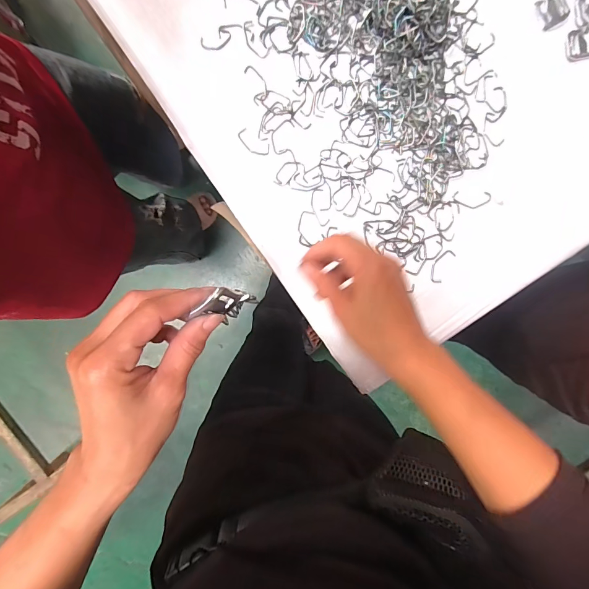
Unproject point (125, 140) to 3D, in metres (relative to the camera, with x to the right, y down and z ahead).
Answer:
(-0.303, -0.276, 0.638)

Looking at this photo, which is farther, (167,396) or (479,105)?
(479,105)

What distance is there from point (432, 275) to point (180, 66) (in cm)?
35.7

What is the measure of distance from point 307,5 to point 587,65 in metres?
0.32

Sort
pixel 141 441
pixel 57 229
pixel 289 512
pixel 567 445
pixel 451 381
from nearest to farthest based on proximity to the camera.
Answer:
1. pixel 141 441
2. pixel 451 381
3. pixel 289 512
4. pixel 57 229
5. pixel 567 445

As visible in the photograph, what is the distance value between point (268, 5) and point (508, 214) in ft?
1.14

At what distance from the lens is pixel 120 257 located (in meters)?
0.45

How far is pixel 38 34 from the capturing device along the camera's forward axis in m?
1.11

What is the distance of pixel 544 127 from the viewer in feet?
1.32

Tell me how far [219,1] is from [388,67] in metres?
0.19

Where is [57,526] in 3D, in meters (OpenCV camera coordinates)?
(-0.142, 0.139, 0.213)

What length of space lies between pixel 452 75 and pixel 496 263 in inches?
8.42

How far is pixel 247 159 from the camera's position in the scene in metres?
0.39

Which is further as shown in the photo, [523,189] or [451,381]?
[523,189]

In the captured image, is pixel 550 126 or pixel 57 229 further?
pixel 550 126

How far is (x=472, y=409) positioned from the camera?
9.58 inches

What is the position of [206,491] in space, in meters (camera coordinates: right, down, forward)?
(-0.085, 0.192, 0.345)

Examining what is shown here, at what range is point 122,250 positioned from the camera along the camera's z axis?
0.45 metres

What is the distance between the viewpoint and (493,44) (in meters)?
0.39

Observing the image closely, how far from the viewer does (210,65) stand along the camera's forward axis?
37.6 centimetres

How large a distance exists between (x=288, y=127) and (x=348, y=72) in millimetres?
87

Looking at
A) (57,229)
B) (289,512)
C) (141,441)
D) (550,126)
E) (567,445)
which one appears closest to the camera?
(141,441)

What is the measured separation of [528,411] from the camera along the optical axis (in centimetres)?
126.4
